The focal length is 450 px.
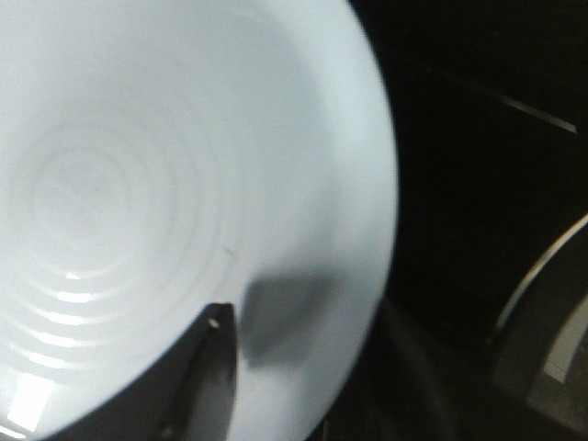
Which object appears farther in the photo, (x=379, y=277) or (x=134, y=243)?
(x=134, y=243)

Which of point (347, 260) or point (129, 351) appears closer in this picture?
point (347, 260)

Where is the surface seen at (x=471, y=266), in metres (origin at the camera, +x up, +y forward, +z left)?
(-0.016, 0.129, -0.051)

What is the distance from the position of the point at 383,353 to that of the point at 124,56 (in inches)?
4.48

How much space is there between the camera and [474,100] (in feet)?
0.427

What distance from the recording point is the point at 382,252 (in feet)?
0.375

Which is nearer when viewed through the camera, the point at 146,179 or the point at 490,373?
the point at 490,373

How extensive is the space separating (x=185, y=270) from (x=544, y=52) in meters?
0.121

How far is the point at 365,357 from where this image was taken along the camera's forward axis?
0.120 metres

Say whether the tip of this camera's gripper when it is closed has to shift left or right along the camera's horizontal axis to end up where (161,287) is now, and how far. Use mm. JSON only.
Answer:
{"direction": "left", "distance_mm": 43}

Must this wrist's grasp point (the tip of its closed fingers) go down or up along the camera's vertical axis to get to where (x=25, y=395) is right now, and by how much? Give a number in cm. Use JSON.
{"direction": "down", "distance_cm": 2.5}

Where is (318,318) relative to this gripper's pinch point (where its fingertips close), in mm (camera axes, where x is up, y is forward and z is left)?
(4, 2, -4)

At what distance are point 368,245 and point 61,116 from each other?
103mm

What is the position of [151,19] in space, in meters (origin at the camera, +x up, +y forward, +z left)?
(0.058, 0.138, 0.042)

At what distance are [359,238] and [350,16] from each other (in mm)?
57

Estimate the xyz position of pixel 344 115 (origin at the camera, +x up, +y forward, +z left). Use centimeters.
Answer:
(2.5, 12.1, -1.4)

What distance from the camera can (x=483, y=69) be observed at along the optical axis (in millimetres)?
130

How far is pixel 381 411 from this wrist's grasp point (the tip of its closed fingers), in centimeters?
2.6

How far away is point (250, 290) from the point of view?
0.431 feet

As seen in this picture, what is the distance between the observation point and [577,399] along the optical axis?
11.6cm

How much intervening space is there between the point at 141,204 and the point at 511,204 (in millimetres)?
109

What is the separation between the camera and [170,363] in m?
0.084

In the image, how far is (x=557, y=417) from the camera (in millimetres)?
116

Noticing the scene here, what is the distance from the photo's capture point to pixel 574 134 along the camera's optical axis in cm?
12.7

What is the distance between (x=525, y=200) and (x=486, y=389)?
72mm
